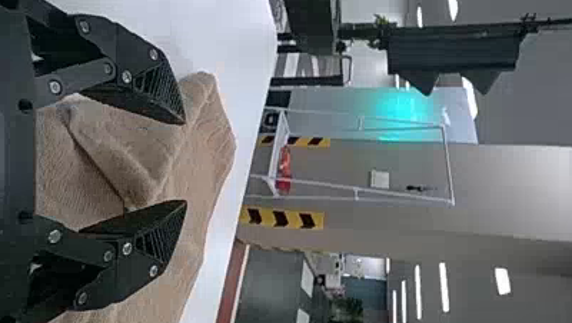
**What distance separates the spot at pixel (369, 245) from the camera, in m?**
About 2.338 m.

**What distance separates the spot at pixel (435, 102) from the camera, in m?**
About 2.390 m.

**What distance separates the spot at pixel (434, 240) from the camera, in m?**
About 2.059 m.

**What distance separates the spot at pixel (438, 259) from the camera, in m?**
About 2.413 m.

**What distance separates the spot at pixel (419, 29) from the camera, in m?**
About 1.760 m.

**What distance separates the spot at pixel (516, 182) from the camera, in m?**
About 1.962 m.

